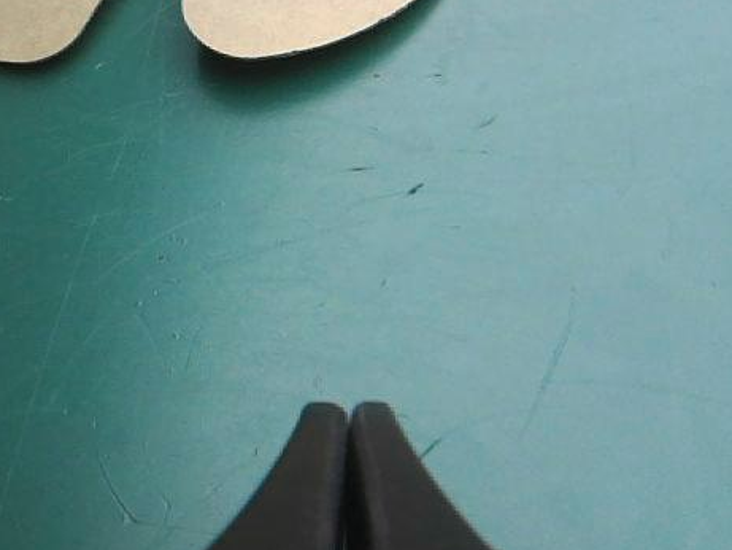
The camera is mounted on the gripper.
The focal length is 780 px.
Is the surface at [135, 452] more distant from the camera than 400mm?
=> no
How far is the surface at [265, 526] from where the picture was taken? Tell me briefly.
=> Depth: 84mm.
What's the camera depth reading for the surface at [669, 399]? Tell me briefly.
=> About 208mm from the camera.
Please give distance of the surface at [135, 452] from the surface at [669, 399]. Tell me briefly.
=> About 141mm apart.
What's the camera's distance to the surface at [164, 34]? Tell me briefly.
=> Roughly 257mm from the viewpoint.
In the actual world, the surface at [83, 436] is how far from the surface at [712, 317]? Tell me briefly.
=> 172mm or so.
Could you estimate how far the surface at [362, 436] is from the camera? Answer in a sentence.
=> It's about 105mm away.
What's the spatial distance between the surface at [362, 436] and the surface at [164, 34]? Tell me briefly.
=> Best guess: 195mm.
